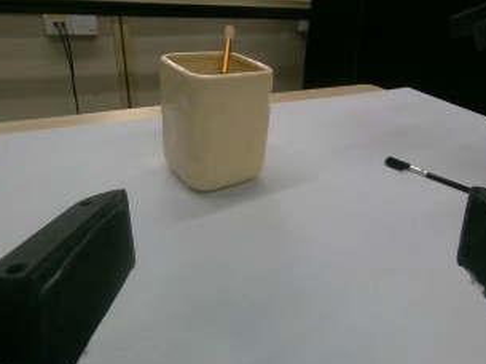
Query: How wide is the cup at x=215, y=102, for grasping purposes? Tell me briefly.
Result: The true width of the cup at x=215, y=102 is 9.6cm.
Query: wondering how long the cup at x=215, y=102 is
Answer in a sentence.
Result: The overall length of the cup at x=215, y=102 works out to 13.6cm.
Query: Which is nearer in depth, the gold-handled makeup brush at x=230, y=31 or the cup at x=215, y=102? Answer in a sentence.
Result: Out of the gold-handled makeup brush at x=230, y=31 and the cup at x=215, y=102, closest to the camera is the cup.
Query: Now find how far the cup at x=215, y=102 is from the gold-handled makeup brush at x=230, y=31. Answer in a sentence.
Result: Between the gold-handled makeup brush at x=230, y=31 and the cup at x=215, y=102, the distance is 10.7cm.
